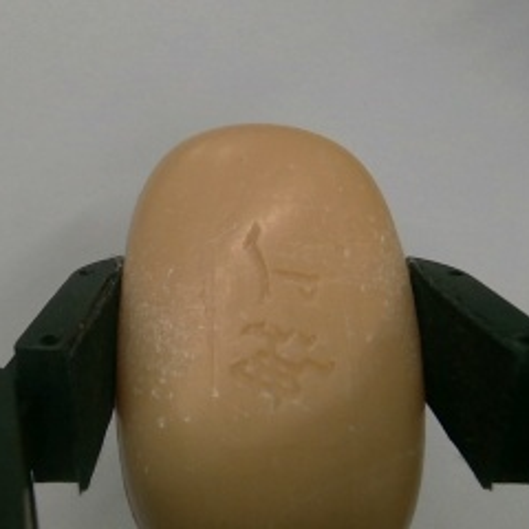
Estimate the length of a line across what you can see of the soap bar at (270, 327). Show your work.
True size ≈ 5.1 cm
Edge pixels: (120, 327), (415, 327)
Apparent size = 415 - 120 = 295 px
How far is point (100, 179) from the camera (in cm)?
20.3
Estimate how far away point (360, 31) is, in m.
0.250
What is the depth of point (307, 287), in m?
0.078
